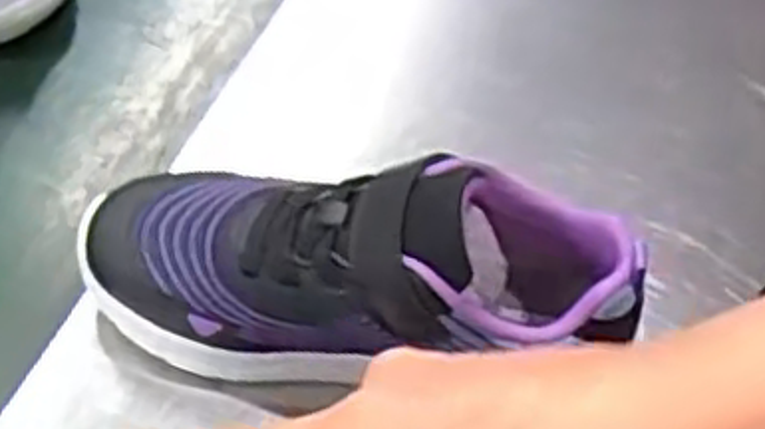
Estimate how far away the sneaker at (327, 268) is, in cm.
48.3
